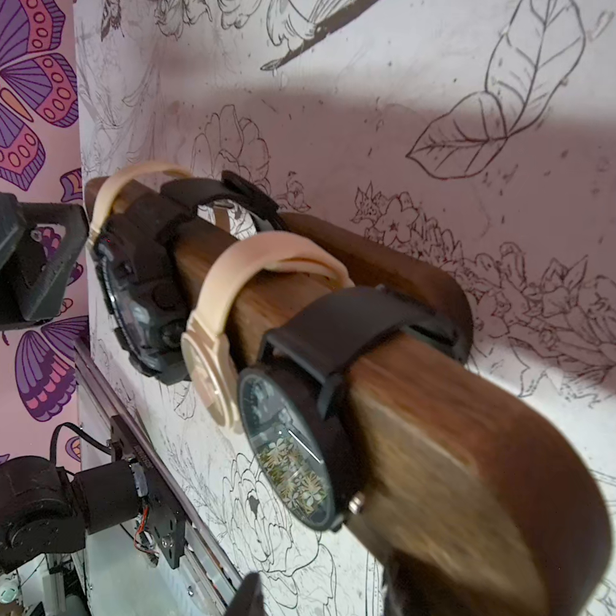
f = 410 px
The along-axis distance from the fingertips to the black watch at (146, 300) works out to 0.066 m.
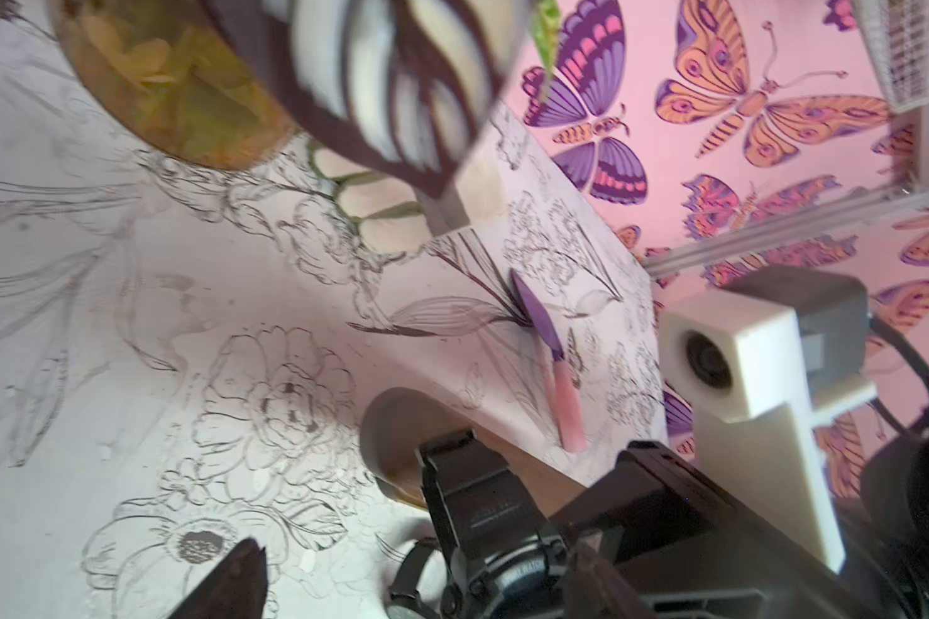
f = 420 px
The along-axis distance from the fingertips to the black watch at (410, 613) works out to 0.102 m.
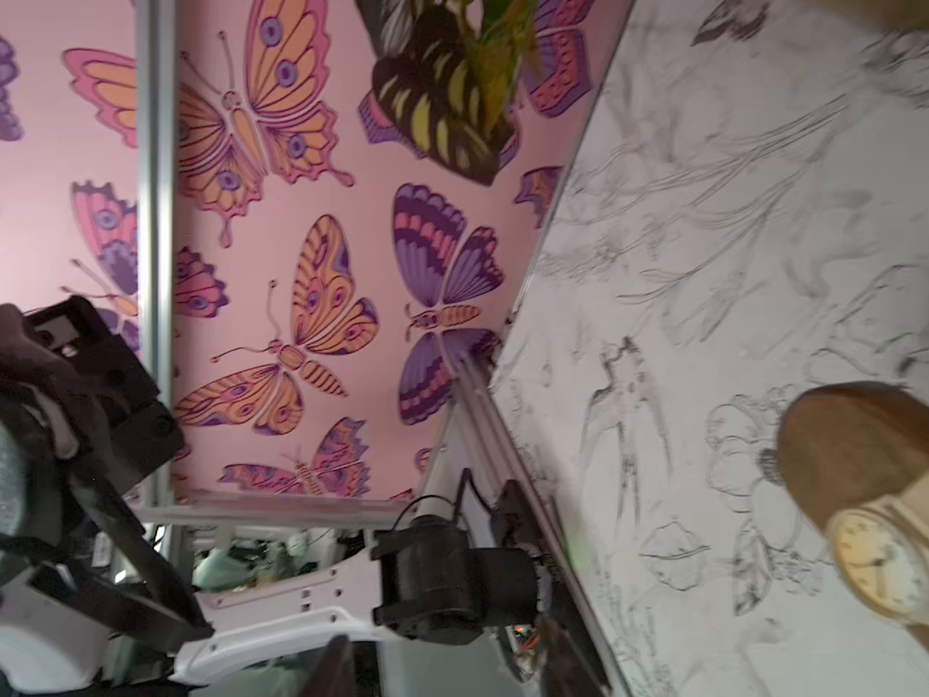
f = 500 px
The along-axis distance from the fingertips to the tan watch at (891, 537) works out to 0.049 m.
